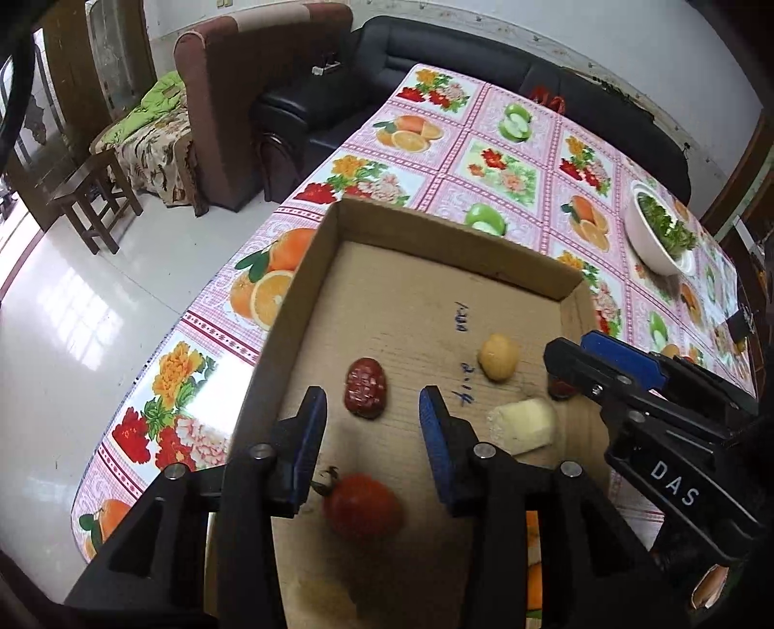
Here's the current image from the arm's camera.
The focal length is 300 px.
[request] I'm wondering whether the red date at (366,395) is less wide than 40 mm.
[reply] Yes.
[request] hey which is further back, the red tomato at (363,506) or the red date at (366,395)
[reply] red date
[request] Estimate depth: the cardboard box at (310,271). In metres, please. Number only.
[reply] 0.176
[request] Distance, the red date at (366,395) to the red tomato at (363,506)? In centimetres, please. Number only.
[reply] 5.7
